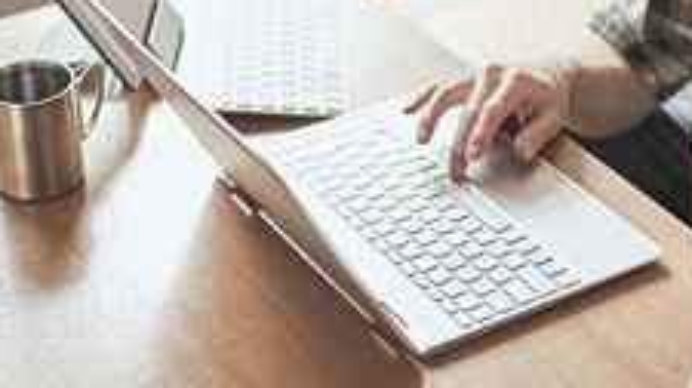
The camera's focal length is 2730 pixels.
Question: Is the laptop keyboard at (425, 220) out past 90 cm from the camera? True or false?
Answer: true

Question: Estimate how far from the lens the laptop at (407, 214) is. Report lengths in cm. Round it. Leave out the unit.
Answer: 188

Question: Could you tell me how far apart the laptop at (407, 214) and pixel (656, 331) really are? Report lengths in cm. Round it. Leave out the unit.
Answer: 21

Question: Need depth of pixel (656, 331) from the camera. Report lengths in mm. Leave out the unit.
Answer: 1761

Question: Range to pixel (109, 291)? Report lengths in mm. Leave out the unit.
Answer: 1823

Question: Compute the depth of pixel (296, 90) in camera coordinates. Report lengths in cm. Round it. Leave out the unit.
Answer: 202

